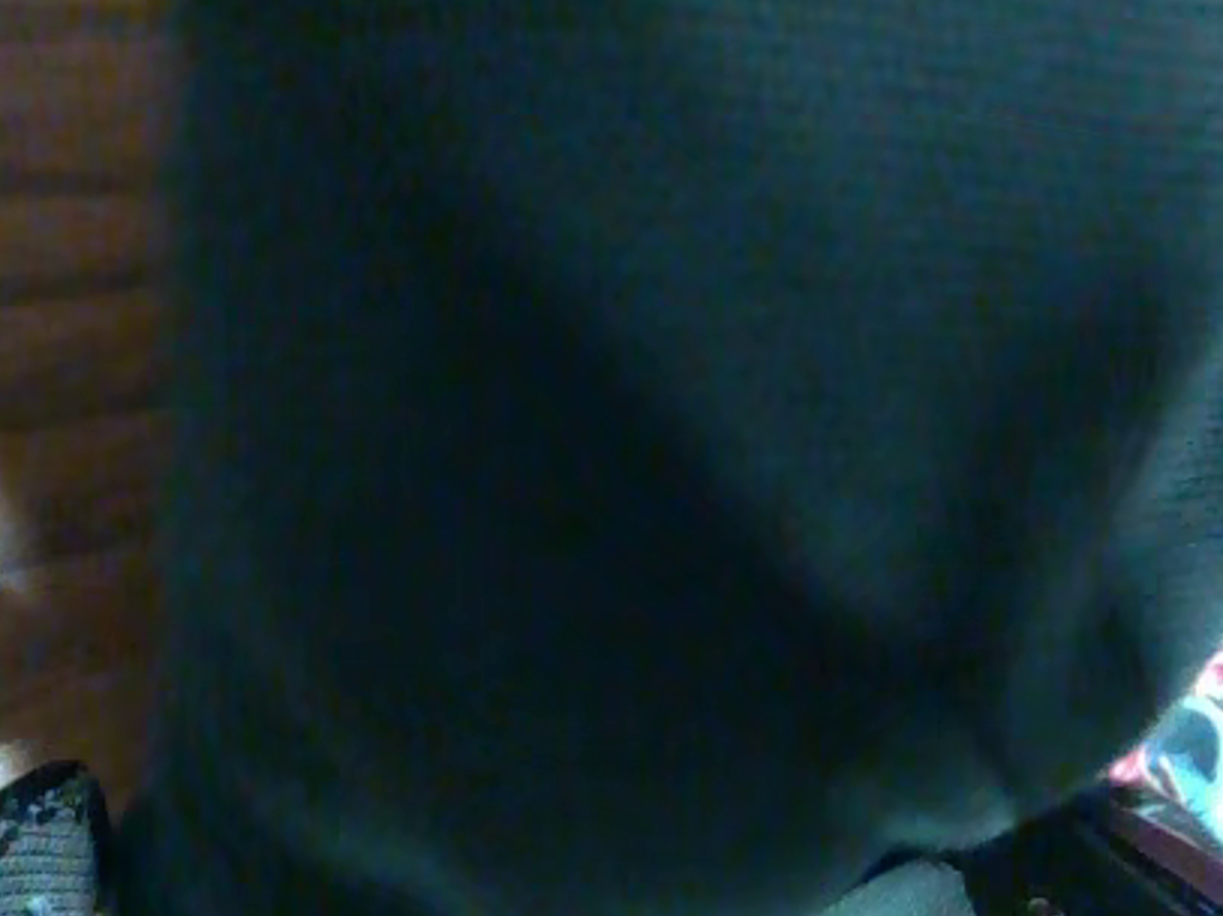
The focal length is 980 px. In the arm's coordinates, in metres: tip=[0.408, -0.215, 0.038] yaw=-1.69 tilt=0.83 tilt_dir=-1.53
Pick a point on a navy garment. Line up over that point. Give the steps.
Navy garment: at (803, 268)
Where the gripper would land: (530, 808)
Error right in the picture ≈ 0.009 m
Error up in the picture ≈ 0.053 m
Picture right, in the arm's axes = (cos(yaw), sin(yaw)) = (cos(-1.69), sin(-1.69)) = (-0.119, -0.993)
Picture up, in the arm's axes = (-sin(yaw), cos(yaw)) = (0.993, -0.119)
Move = error right · picture right + error up · picture up = 0.009 · (-0.119, -0.993) + 0.053 · (0.993, -0.119) = (0.052, -0.015) m
Goal = tip + move = (0.408, -0.215) + (0.052, -0.015) = (0.460, -0.230) m
Length of the move = √(0.052² + (-0.015)²) = 0.054 m
Lined up before the move (within 0.02 m)? 0.054 ≥ 0.02, so no
